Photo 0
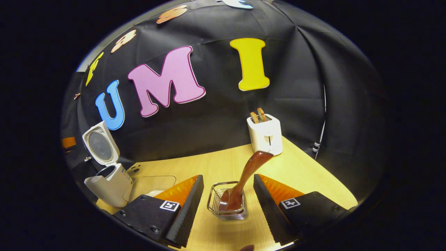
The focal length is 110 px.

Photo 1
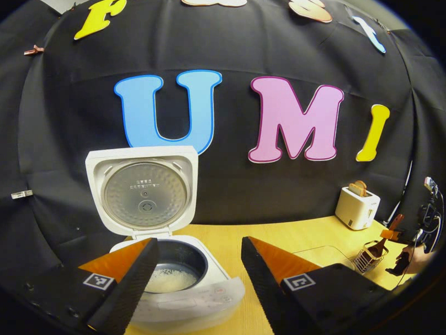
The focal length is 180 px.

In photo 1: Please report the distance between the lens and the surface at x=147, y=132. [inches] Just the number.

19.8

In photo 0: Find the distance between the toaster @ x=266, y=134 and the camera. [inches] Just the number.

15.6

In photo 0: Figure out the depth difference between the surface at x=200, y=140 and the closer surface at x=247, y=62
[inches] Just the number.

7.4

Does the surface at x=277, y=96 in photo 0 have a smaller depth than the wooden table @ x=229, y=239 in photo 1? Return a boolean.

true

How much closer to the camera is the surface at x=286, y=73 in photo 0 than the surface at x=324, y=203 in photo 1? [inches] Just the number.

10.0

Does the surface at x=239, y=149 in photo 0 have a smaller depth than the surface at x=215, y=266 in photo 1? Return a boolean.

false

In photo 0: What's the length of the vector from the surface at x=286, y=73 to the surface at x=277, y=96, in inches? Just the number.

5.8

